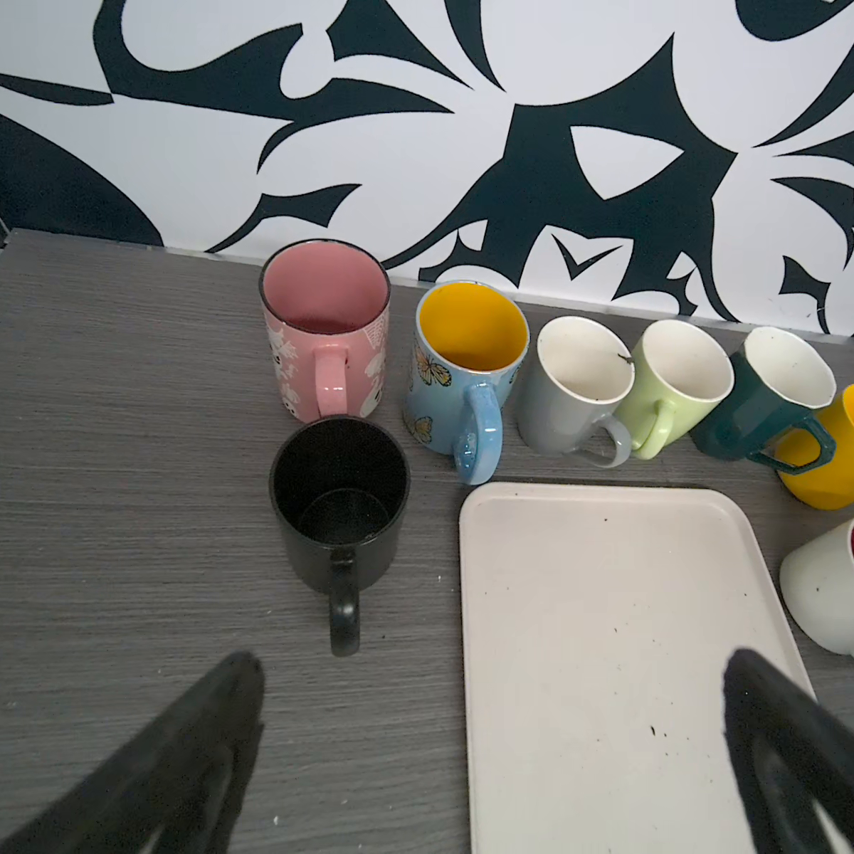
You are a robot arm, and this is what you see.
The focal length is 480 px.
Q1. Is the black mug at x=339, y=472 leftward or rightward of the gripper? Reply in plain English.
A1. To grasp the black mug at x=339, y=472, the jaws have to slide left.

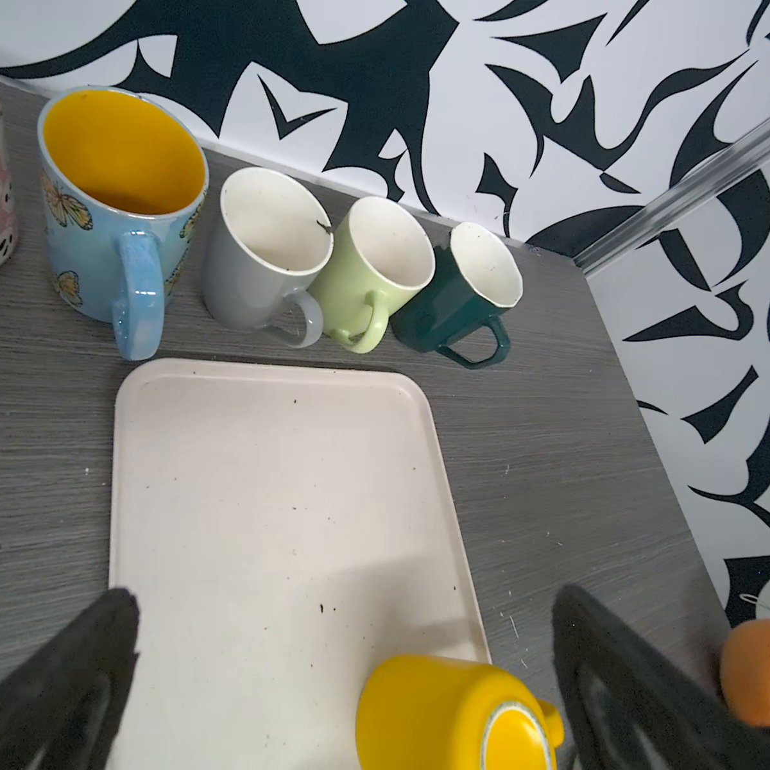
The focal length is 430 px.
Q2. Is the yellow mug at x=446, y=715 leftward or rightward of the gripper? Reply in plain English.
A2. To grasp the yellow mug at x=446, y=715, the jaws have to slide right.

